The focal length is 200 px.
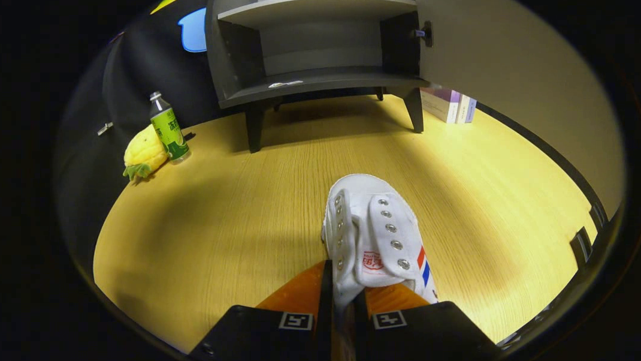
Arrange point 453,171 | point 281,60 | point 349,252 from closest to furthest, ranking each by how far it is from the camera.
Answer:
1. point 349,252
2. point 453,171
3. point 281,60

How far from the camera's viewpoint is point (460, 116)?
35.8 cm

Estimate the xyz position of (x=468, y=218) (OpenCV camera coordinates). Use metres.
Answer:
(0.175, 0.053, 0.183)

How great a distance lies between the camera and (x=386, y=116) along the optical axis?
41.9 centimetres

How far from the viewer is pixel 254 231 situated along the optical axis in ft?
0.707

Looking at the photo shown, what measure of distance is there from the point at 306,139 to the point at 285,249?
0.790 ft

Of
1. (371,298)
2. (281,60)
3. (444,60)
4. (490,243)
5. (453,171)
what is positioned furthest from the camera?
(281,60)

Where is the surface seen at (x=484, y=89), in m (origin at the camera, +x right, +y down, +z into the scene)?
(0.181, -0.122, 0.139)

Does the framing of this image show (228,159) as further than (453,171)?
Yes

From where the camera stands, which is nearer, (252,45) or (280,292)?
(280,292)

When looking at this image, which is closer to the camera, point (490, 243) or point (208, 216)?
point (490, 243)

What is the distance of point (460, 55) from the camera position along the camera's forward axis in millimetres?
148

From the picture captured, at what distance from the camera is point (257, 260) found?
7.29 inches

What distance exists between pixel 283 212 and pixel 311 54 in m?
0.473

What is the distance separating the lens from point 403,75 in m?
0.291

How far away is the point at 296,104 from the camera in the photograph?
1.755ft

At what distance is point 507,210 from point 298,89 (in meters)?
0.370

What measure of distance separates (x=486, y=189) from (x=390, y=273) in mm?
235

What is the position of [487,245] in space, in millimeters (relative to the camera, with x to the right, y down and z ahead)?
(184, 85, 148)

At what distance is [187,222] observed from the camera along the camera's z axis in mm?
234

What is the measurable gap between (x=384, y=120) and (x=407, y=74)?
131mm

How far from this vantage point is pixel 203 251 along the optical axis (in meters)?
0.195

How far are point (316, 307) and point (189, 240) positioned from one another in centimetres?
21.6
